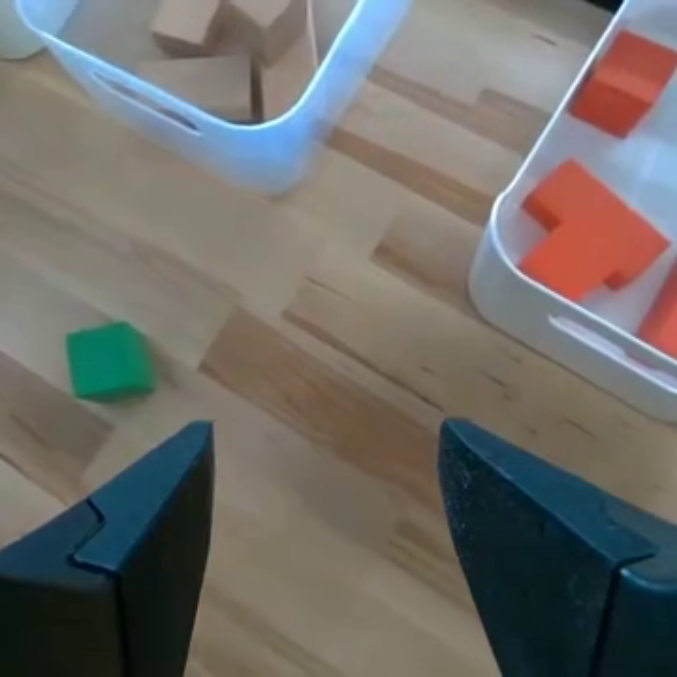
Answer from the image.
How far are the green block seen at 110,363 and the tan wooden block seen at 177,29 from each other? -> 18.4 centimetres
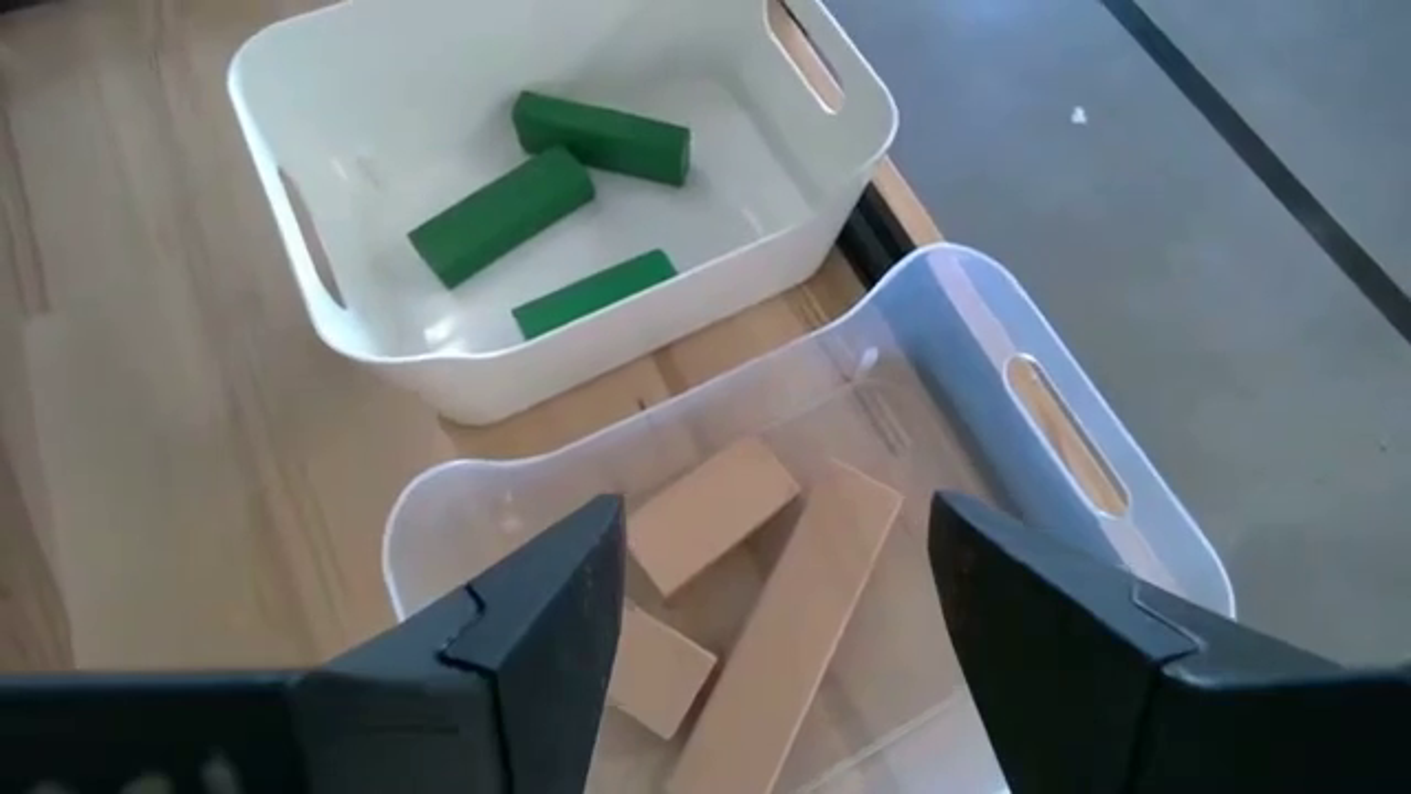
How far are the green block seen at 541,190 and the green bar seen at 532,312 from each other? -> 6.1 centimetres
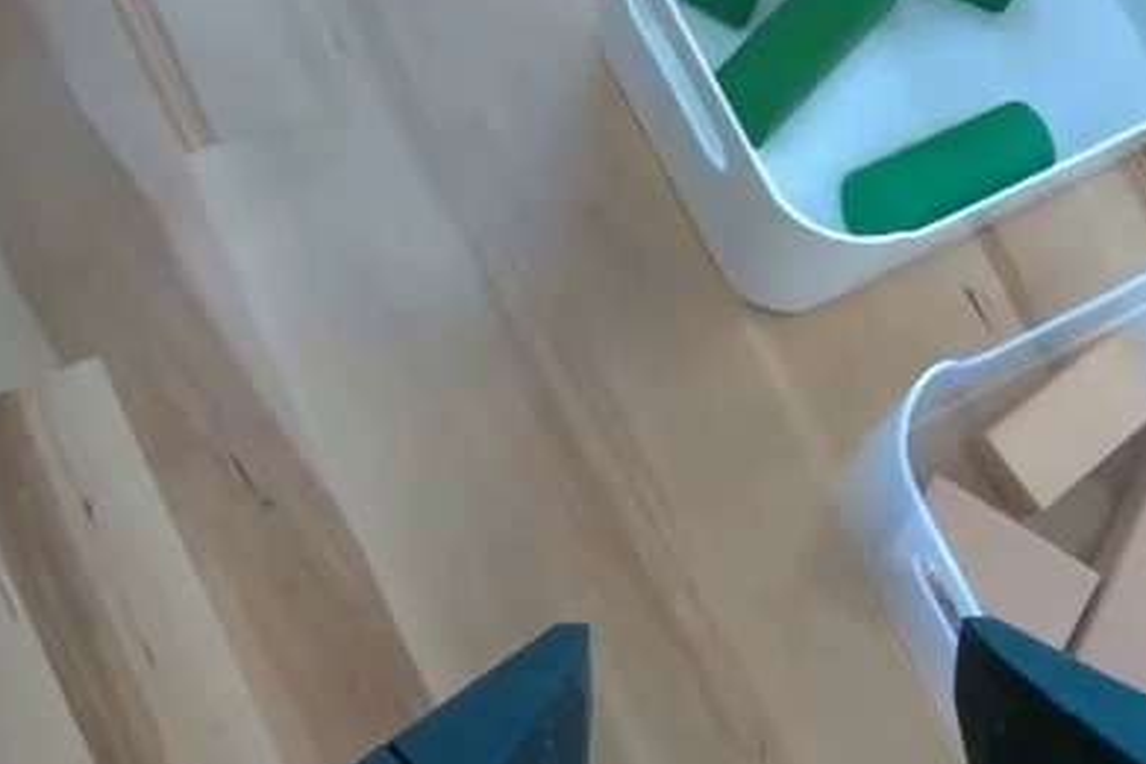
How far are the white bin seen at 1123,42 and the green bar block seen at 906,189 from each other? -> 12.0 centimetres
